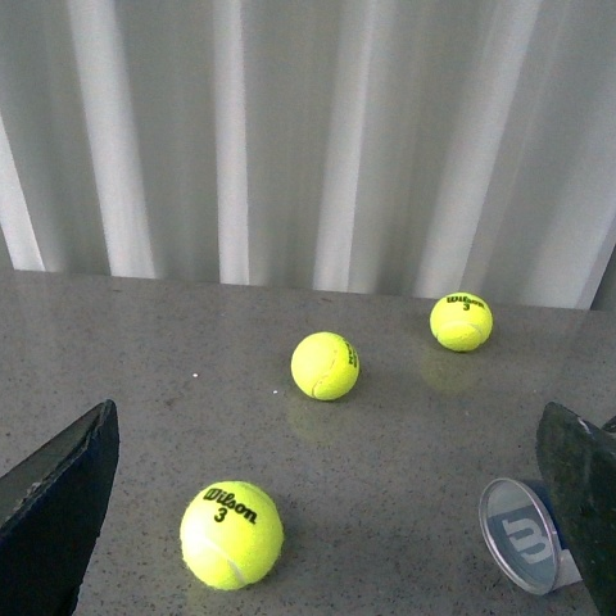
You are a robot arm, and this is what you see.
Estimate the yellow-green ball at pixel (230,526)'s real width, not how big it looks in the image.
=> 6.6 cm
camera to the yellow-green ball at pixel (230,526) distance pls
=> 31.7 cm
